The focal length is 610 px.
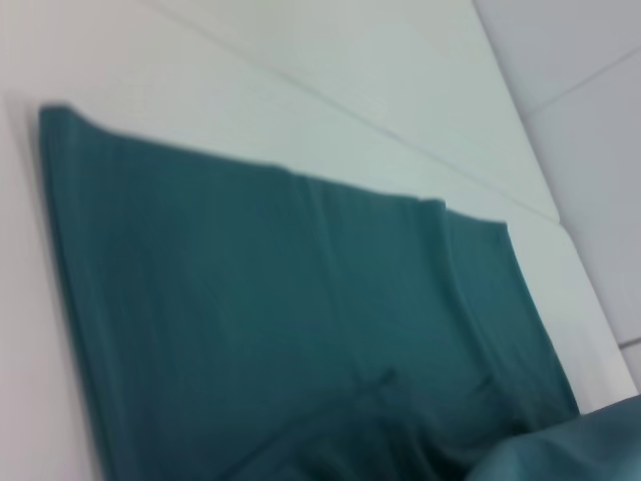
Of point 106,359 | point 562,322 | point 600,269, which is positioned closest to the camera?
point 106,359

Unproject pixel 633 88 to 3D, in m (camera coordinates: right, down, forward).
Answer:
(0.474, -0.231, 0.914)

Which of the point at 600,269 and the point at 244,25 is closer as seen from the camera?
the point at 244,25

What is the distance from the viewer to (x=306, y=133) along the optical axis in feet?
1.512

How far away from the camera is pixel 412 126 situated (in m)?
0.629

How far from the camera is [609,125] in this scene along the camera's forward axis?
0.928 meters

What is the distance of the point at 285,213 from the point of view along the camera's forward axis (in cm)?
39.2

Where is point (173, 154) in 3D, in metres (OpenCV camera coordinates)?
(-0.077, -0.049, 0.337)

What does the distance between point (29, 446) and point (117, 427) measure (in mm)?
35

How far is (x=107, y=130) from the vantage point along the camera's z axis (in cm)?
30.7

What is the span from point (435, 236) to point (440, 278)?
0.156ft

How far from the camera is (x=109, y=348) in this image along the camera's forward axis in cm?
25.9

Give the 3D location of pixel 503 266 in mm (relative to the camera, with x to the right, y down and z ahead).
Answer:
(197, 23, 638)

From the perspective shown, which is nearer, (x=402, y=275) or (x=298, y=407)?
(x=298, y=407)

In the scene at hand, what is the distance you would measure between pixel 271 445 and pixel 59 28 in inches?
9.28

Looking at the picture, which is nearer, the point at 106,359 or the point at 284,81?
the point at 106,359

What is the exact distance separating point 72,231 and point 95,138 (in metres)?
0.056

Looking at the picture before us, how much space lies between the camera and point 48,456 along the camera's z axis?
0.732ft

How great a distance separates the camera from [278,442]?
0.301m

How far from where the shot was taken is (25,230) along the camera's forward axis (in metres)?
0.253

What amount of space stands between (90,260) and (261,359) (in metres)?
0.101

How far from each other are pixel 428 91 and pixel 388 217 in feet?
0.913

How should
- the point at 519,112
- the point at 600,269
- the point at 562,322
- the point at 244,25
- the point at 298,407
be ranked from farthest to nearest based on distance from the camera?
the point at 519,112 → the point at 600,269 → the point at 562,322 → the point at 244,25 → the point at 298,407
